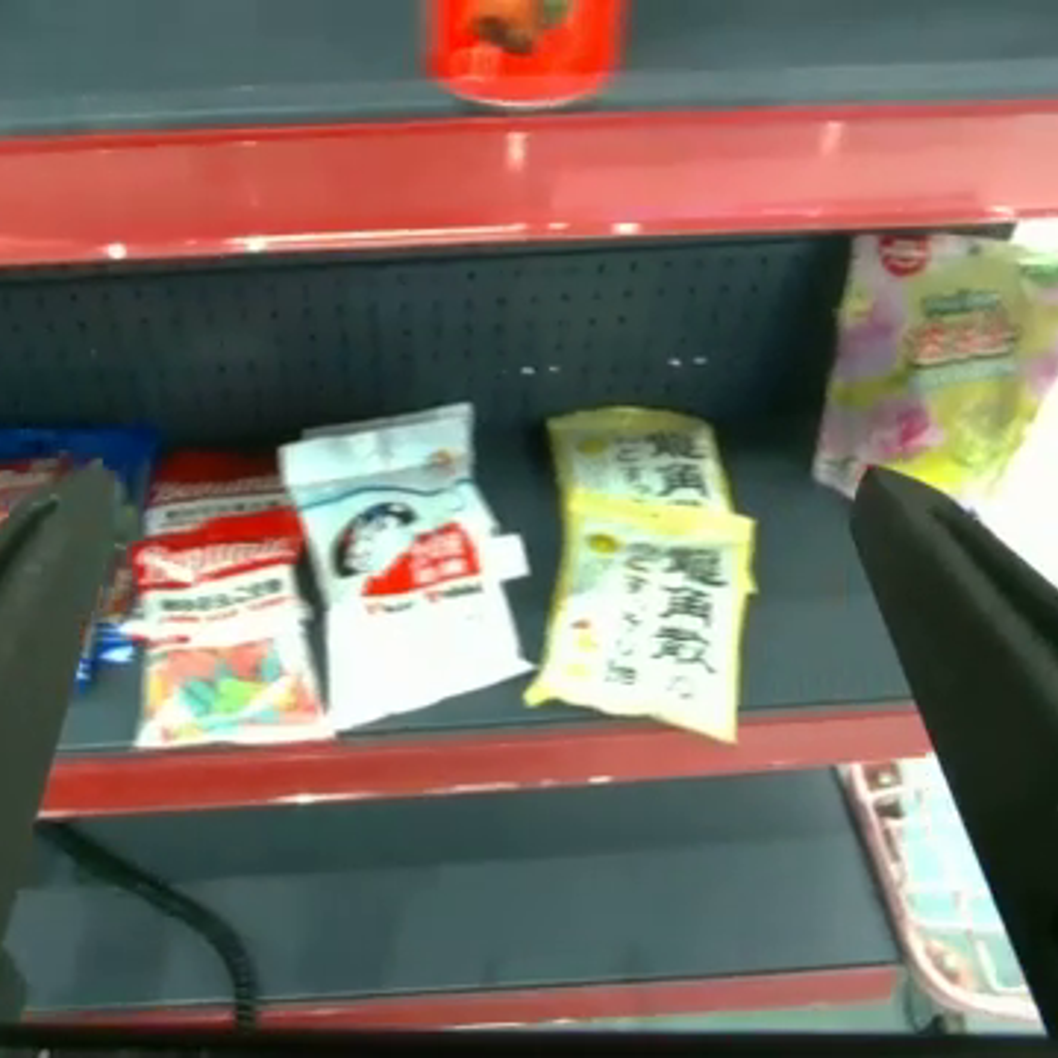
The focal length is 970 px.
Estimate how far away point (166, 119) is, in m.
0.321
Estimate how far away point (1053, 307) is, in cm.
68.1
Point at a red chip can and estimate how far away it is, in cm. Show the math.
Position in the image: (521, 54)
Edge pixels: (430, 54), (615, 54)
Apparent size = 615 − 430 = 185 px
Real size ≈ 6.2 cm
Distance = focal length × real size / apparent size = 970 × 6.2 / 185 = 32.5 cm
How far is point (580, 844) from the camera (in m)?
0.991
